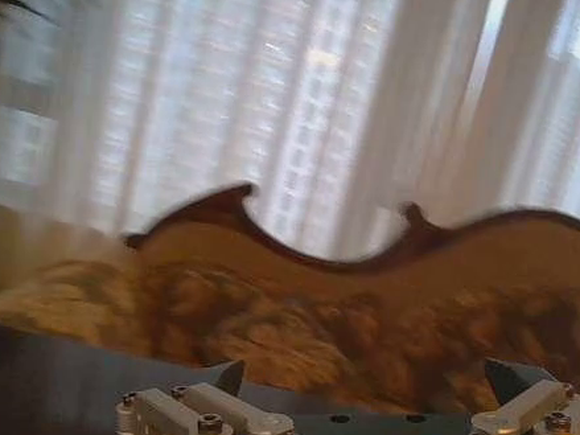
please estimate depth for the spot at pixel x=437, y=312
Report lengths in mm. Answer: about 1485 mm
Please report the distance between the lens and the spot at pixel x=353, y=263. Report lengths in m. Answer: about 1.710 m
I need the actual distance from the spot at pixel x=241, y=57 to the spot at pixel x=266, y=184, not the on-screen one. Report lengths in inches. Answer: about 20.7 in
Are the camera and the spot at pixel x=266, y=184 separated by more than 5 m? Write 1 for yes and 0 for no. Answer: 0
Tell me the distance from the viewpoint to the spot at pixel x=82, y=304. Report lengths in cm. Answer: about 118.1 cm
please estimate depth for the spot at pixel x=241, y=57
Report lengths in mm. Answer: about 2188 mm
